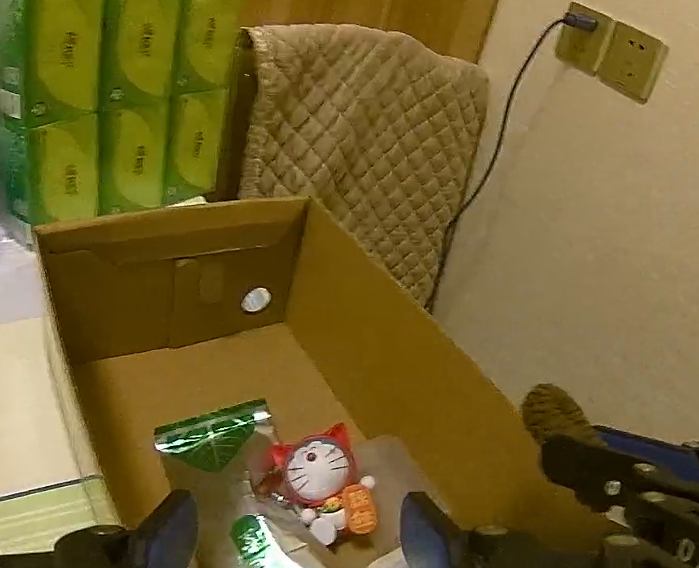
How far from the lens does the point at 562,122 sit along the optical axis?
2.680ft

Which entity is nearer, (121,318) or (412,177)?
(121,318)

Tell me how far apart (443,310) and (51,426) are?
806mm

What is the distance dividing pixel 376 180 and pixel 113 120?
1.411ft

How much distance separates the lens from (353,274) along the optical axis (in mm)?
431

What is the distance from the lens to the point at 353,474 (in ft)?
1.20

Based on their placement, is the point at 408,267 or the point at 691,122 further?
the point at 408,267

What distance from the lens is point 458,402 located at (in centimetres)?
35.3

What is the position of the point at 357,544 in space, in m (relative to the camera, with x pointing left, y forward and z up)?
(-0.006, 0.351, -0.162)

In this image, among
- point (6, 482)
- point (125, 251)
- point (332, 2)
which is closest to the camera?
point (6, 482)

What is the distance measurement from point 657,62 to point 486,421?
597mm

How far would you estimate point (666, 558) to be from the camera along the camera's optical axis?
0.265 feet

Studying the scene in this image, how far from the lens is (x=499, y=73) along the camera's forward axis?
0.90 m

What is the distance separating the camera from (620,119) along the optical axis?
2.412 feet

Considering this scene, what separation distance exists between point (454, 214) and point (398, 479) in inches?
26.46

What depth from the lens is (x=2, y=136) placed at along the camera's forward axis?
48.4 centimetres

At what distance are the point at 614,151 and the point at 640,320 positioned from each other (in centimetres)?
23.0

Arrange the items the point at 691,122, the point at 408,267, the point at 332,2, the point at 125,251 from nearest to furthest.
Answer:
1. the point at 125,251
2. the point at 691,122
3. the point at 332,2
4. the point at 408,267

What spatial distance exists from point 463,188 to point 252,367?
607 millimetres

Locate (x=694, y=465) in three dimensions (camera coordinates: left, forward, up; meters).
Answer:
(-0.129, 0.187, -0.062)

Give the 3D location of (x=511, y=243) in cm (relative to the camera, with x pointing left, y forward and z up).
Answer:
(-25.7, 93.1, 6.9)

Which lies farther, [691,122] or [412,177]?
[412,177]

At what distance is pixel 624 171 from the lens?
2.433ft
